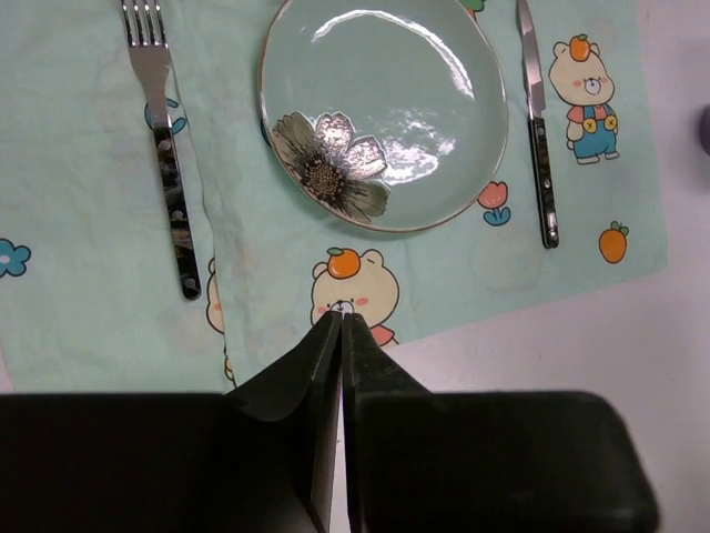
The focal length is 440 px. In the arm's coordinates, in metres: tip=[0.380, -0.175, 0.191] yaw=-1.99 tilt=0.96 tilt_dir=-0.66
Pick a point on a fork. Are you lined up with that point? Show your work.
Fork: pixel (149, 54)
Where the gripper would land if lowered straight down: (275, 304)
Gap right in the picture ≈ -0.084 m
Gap up in the picture ≈ 0.167 m
Picture right, in the arm's axes = (cos(yaw), sin(yaw)) = (cos(-1.99), sin(-1.99)) = (-0.407, -0.913)
Picture up, in the arm's axes = (-sin(yaw), cos(yaw)) = (0.913, -0.407)
Move = gap right × picture right + gap up × picture up = -0.084 × (-0.407, -0.913) + 0.167 × (0.913, -0.407) = (0.187, 0.009) m
Goal = tip + move = (0.380, -0.175) + (0.187, 0.009) = (0.567, -0.166) m
Distance to move = √(0.187² + 0.009²) = 0.187 m
Lined up (within 0.02 m)? 0.187 ≥ 0.02, so no
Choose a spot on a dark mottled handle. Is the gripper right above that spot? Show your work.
Dark mottled handle: pixel (169, 166)
Where the gripper would land if lowered straight down: (275, 304)
Gap right in the picture ≈ -0.071 m
Gap up in the picture ≈ 0.093 m
Picture right, in the arm's axes = (cos(yaw), sin(yaw)) = (cos(-1.99), sin(-1.99)) = (-0.407, -0.913)
Picture up, in the arm's axes = (-sin(yaw), cos(yaw)) = (0.913, -0.407)
Move = gap right × picture right + gap up × picture up = -0.071 × (-0.407, -0.913) + 0.093 × (0.913, -0.407) = (0.114, 0.027) m
Goal = tip + move = (0.380, -0.175) + (0.114, 0.027) = (0.494, -0.148) m
Distance to move = √(0.114² + 0.027²) = 0.117 m
Lined up (within 0.02 m)? 0.117 ≥ 0.02, so no
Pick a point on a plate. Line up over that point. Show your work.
Plate: pixel (383, 102)
Where the gripper would land if lowered straight down: (275, 304)
Gap right in the picture ≈ 0.082 m
Gap up in the picture ≈ 0.154 m
Picture right, in the arm's axes = (cos(yaw), sin(yaw)) = (cos(-1.99), sin(-1.99)) = (-0.407, -0.913)
Picture up, in the arm's axes = (-sin(yaw), cos(yaw)) = (0.913, -0.407)
Move = gap right × picture right + gap up × picture up = 0.082 × (-0.407, -0.913) + 0.154 × (0.913, -0.407) = (0.107, -0.138) m
Goal = tip + move = (0.380, -0.175) + (0.107, -0.138) = (0.487, -0.313) m
Distance to move = √(0.107² + (-0.138)²) = 0.175 m
Already lined up (within 0.02 m)? 0.175 ≥ 0.02, so no
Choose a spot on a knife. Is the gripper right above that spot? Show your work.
Knife: pixel (530, 52)
Where the gripper would land if lowered straight down: (275, 304)
Gap right in the picture ≈ 0.222 m
Gap up in the picture ≈ 0.216 m
Picture right, in the arm's axes = (cos(yaw), sin(yaw)) = (cos(-1.99), sin(-1.99)) = (-0.407, -0.913)
Picture up, in the arm's axes = (-sin(yaw), cos(yaw)) = (0.913, -0.407)
Move = gap right × picture right + gap up × picture up = 0.222 × (-0.407, -0.913) + 0.216 × (0.913, -0.407) = (0.107, -0.291) m
Goal = tip + move = (0.380, -0.175) + (0.107, -0.291) = (0.487, -0.466) m
Distance to move = √(0.107² + (-0.291)²) = 0.310 m
Lined up (within 0.02 m)? 0.310 ≥ 0.02, so no
